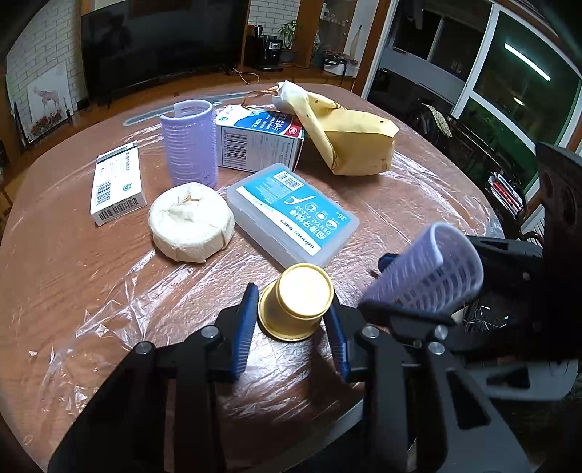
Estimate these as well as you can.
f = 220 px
Q1. Order the spot at <404, 88> and the spot at <331, 202> by distance to the camera: which is closest?
Options: the spot at <331, 202> | the spot at <404, 88>
A1. the spot at <331, 202>

Q2. Estimate how far from the lens the spot at <145, 177> is.
Options: 10 centimetres | 17 centimetres
A2. 17 centimetres

Q3. What distance is the spot at <141, 308> from the camera at?
Options: 11 centimetres | 20 centimetres
A3. 11 centimetres

Q4. Do you think the spot at <254, 425> or the spot at <332, 173> is closer to the camera?
Options: the spot at <254, 425> | the spot at <332, 173>
A4. the spot at <254, 425>

